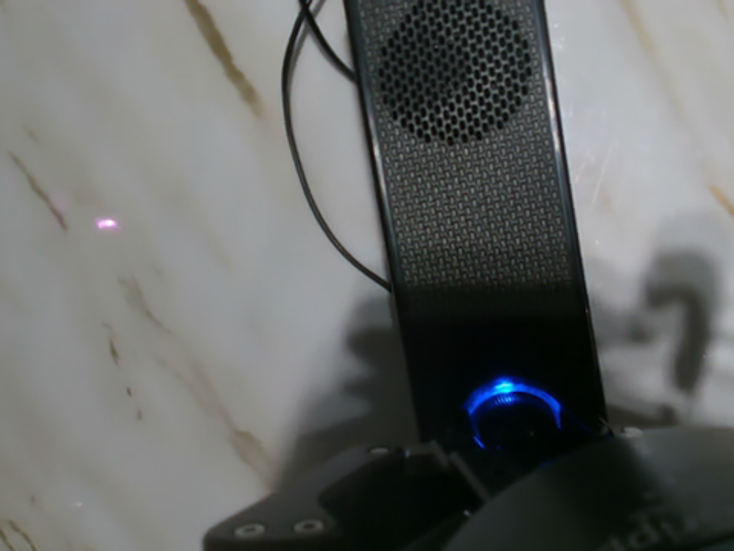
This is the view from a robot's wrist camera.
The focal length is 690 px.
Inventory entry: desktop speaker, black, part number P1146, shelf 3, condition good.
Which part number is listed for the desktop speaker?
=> The listed part number is P1146.
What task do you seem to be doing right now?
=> I seem to be reaching toward the blue-lit end of a black speaker, perhaps to turn its knob.
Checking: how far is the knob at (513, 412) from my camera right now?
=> 20.8 cm
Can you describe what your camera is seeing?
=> A black speaker with a perforated grille and a glowing blue ring lies on a pale, marble-patterned surface with a thin black cable beside it, and dark gripper parts show at the bottom edge.
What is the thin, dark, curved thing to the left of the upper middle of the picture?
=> It is a thin black cable.
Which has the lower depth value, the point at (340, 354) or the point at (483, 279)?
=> The point at (483, 279)
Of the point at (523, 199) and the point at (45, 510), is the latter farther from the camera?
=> Yep
